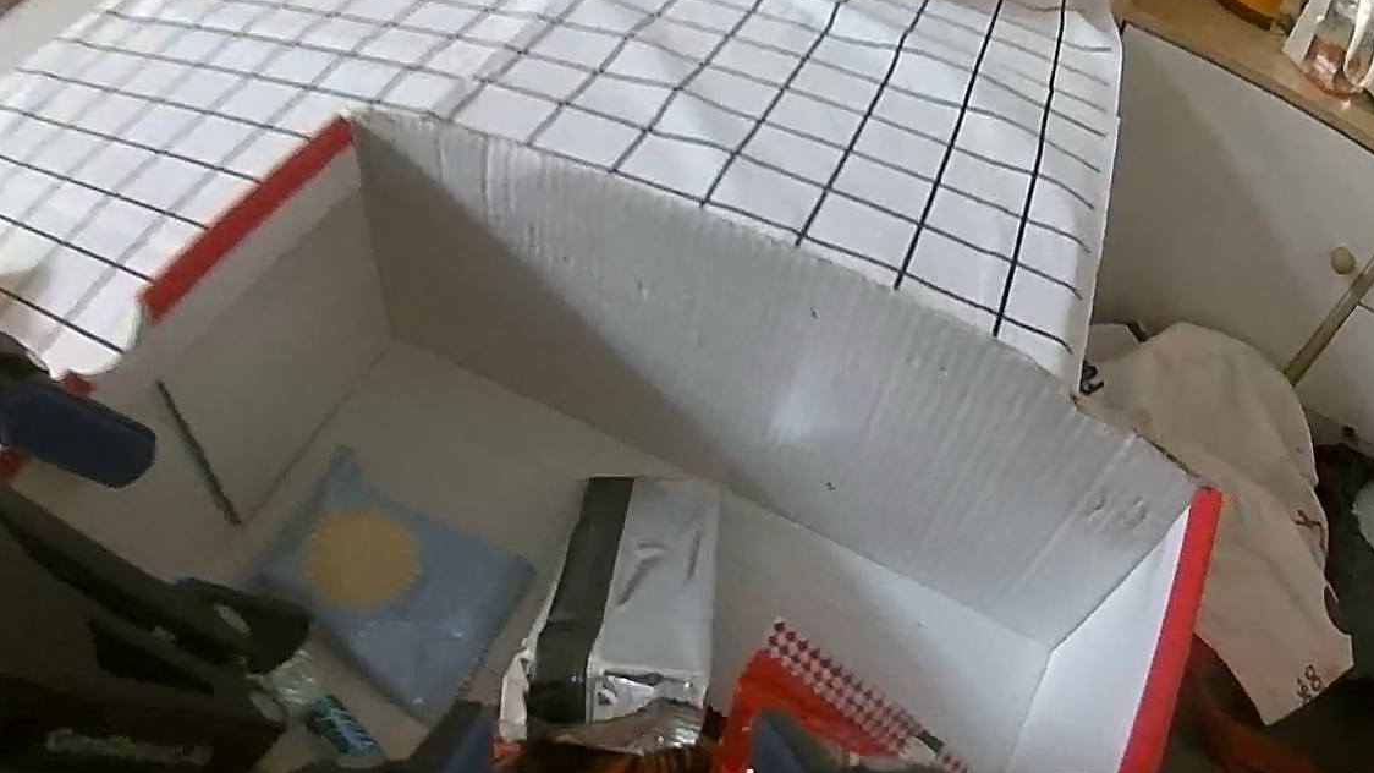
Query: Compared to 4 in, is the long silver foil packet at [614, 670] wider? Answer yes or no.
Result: No
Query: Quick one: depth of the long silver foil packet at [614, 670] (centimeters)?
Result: Roughly 22 cm from the viewpoint.
